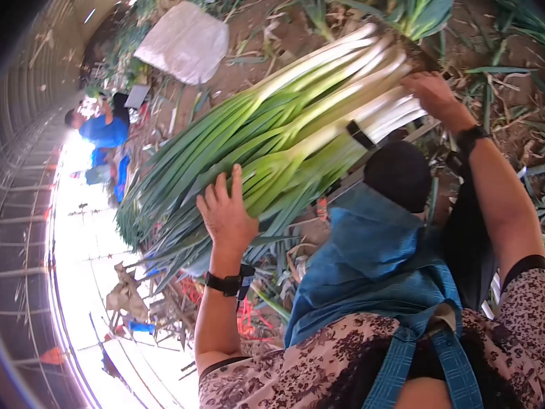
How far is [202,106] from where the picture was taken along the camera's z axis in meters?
1.262

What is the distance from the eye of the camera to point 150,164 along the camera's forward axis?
0.550 meters

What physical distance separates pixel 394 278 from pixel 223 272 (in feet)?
0.924

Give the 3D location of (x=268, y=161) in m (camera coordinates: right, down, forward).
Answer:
(-0.007, -0.081, 0.390)

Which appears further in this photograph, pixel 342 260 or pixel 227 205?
pixel 227 205

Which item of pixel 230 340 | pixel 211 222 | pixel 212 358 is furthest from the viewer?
pixel 211 222

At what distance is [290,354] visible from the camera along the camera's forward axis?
21.0cm

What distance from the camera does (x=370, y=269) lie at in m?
0.292

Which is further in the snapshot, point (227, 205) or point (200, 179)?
point (200, 179)

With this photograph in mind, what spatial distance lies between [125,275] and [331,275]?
1643mm

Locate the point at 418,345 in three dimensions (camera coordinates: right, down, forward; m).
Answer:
(0.171, 0.169, 0.161)

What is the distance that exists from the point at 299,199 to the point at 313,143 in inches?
7.06

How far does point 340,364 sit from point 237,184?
32.9cm

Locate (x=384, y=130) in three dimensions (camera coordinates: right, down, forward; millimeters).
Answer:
(275, -188, 447)

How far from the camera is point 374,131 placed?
426 mm

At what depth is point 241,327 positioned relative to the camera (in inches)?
45.73

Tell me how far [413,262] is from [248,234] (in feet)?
0.988

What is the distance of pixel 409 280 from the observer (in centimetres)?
26.1

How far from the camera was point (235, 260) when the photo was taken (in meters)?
0.350

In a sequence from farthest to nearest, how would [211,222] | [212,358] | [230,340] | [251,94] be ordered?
[251,94]
[211,222]
[230,340]
[212,358]

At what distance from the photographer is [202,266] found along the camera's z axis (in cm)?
46.6

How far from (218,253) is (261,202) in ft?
0.411
